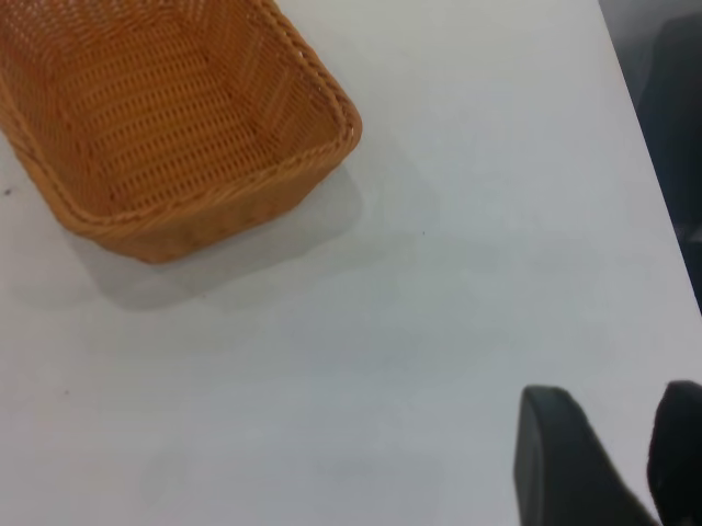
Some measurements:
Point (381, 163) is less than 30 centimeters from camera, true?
No.

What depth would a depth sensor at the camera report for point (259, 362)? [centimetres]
44.5 centimeters.

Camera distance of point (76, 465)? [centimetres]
40.5 centimeters.

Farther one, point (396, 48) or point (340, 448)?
Point (396, 48).

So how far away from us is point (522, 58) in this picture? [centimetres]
61.1 centimeters.

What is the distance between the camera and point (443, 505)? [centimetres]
40.7 centimeters.

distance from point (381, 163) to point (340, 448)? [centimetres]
23.3 centimeters.

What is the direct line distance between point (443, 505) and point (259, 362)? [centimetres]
14.8 centimeters.

